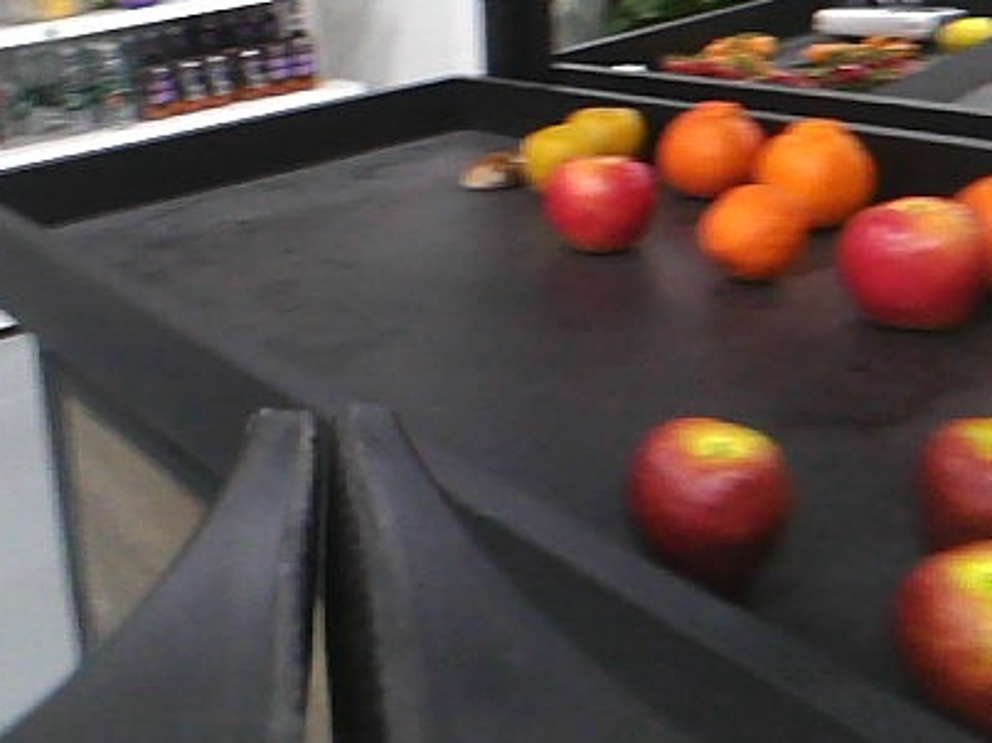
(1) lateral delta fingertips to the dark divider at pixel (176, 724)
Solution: left 0.8 cm
